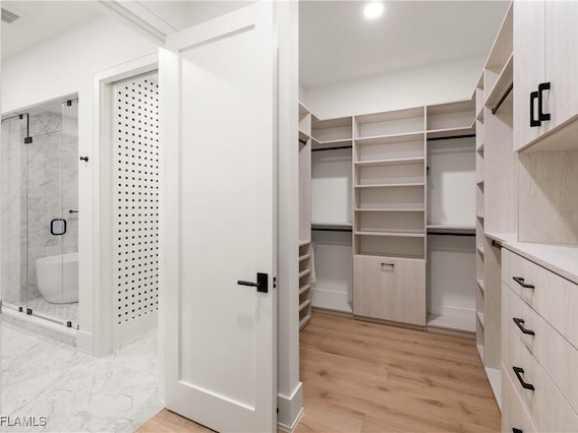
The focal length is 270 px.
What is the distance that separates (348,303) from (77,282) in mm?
2955

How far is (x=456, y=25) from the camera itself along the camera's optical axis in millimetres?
2397

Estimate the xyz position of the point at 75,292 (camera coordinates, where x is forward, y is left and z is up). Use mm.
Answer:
(2666, 2029, -725)

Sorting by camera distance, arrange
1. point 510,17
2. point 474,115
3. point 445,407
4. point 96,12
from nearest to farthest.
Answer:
point 510,17
point 445,407
point 96,12
point 474,115

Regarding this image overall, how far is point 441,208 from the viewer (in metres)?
3.11

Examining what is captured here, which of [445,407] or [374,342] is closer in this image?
[445,407]

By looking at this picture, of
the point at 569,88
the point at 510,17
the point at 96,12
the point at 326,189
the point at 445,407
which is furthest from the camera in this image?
the point at 326,189

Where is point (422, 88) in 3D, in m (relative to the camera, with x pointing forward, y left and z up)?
(3.13, -1.61, 1.53)

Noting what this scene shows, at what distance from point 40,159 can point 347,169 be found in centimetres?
351

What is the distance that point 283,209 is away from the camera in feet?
5.24

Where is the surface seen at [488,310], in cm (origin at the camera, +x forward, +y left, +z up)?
(198, -154, -72)

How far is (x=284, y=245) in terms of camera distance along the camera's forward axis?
1.59 m

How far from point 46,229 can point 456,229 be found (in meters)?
4.37

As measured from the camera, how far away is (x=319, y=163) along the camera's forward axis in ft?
12.4

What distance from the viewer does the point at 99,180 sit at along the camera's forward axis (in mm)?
2345

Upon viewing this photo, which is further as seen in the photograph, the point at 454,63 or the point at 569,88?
the point at 454,63

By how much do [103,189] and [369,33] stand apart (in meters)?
2.83

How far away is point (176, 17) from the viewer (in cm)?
175

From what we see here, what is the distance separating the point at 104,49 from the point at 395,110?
9.35 ft

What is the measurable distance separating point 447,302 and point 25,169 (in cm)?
502

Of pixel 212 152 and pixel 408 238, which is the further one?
pixel 408 238

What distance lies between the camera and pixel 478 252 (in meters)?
2.37

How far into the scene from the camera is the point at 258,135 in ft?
4.60
